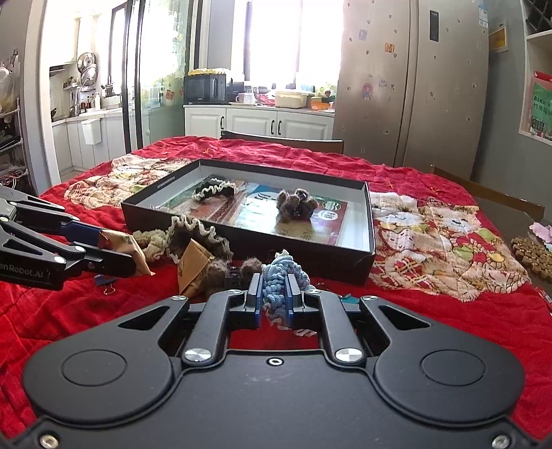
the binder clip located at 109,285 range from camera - 22.1 centimetres
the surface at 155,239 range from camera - 25.9 centimetres
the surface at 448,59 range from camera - 98.1 centimetres
